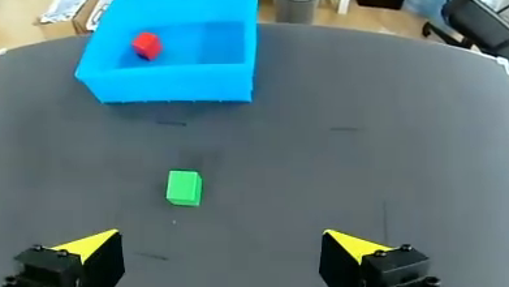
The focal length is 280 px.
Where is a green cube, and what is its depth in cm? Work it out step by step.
Position in the image: (182, 188)
Endpoints: (165, 188), (202, 188)
Size in pixels = 202 - 165 = 37 px
Real size: about 3.7 cm
Distance from the camera = focal length * real size / size in pixels = 280 * 3.7 / 37 = 28.0 cm
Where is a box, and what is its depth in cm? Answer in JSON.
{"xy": [163, 81], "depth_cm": 30.9}
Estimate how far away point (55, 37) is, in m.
1.366
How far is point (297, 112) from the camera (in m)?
0.327
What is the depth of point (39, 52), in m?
0.446
